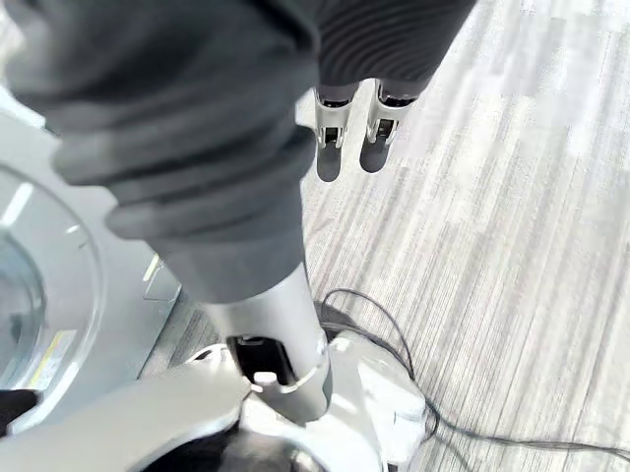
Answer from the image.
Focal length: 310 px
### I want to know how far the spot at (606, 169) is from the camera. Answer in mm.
around 623 mm

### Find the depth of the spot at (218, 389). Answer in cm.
around 13.2 cm

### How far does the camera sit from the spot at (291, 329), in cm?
around 10.9 cm

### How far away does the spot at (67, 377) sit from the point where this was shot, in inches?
around 18.5 in

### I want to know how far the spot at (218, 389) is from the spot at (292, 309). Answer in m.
around 0.057 m

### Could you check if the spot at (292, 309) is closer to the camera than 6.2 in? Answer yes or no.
yes

